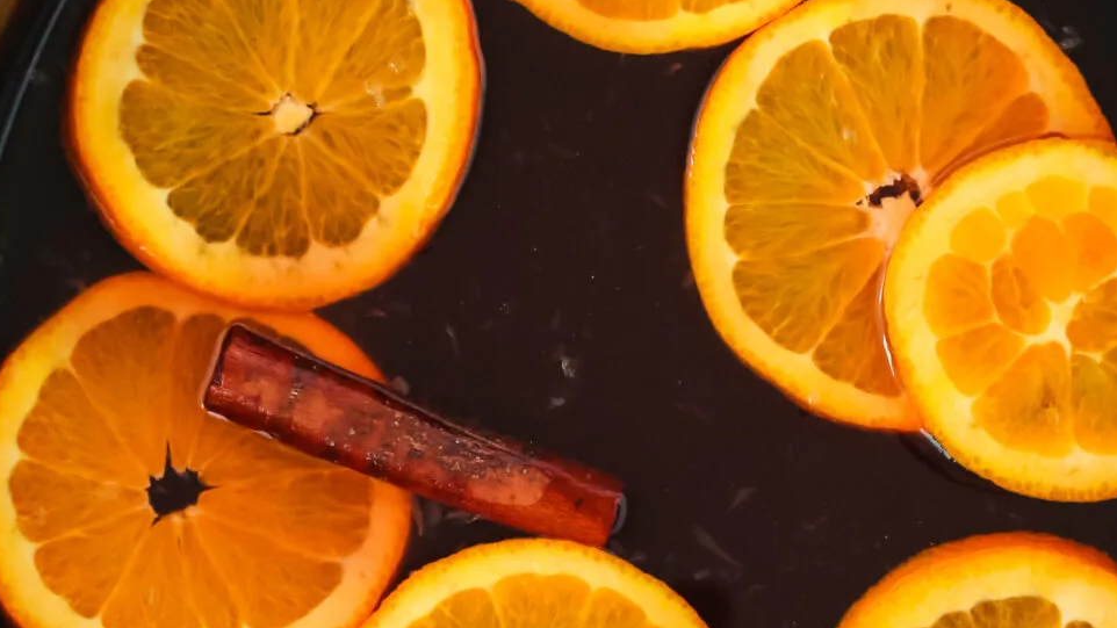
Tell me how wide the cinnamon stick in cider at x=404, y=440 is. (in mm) 14 millimeters
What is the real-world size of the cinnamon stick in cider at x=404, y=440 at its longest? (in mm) 74 millimeters
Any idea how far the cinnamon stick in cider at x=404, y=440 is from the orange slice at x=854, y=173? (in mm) 92 millimeters
